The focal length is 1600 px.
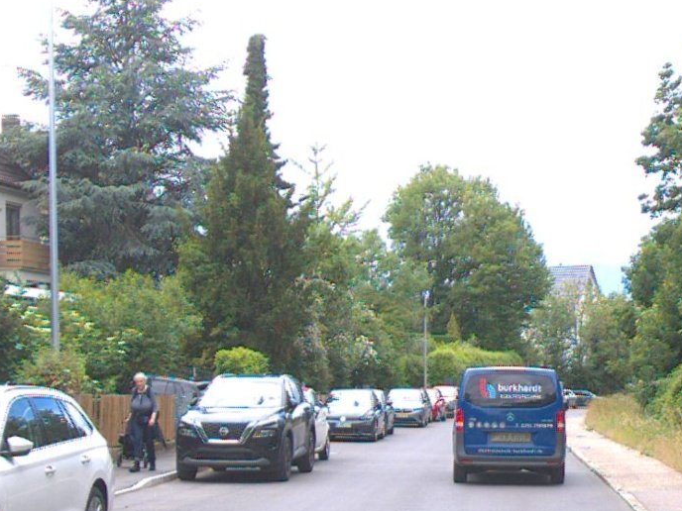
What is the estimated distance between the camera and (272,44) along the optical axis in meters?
70.7

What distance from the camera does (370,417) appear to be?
45.7 metres

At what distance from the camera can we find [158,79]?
62617mm

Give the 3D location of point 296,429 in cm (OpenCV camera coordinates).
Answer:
(-74, 280, 2717)

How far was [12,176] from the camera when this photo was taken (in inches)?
2491

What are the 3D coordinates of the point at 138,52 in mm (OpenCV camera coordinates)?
(-7958, -7591, 65378)

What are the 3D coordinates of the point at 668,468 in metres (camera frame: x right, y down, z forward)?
(6.10, 3.77, 29.26)

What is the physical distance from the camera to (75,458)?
13.4 m

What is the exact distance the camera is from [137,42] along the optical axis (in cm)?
6500

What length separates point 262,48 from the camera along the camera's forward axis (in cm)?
7009

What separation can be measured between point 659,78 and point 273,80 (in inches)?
682

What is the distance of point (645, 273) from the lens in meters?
69.1

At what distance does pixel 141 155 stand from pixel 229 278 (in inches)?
640

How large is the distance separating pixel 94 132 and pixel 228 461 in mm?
39216

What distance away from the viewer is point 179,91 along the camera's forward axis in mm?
62727
